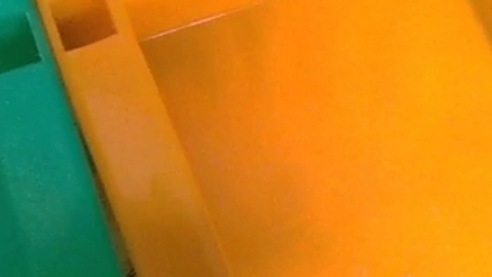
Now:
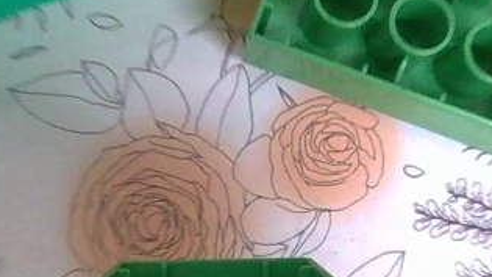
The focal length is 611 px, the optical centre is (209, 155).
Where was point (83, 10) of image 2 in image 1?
out of view
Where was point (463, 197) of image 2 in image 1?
out of view
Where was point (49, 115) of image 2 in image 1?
out of view
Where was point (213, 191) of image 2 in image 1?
out of view
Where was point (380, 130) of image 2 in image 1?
out of view
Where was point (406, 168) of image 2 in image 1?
out of view
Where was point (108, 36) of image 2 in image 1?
out of view
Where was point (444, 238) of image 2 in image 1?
out of view
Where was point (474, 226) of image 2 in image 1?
out of view
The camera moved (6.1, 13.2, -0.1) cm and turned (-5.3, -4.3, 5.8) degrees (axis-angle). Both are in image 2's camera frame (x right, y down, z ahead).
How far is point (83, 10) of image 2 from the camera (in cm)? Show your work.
Same point in image 1: out of view, so can't triangulate
Depth ≈ 14.2 cm
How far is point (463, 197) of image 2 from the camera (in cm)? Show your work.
Same point in image 1: out of view, so can't triangulate
Depth ≈ 13.9 cm
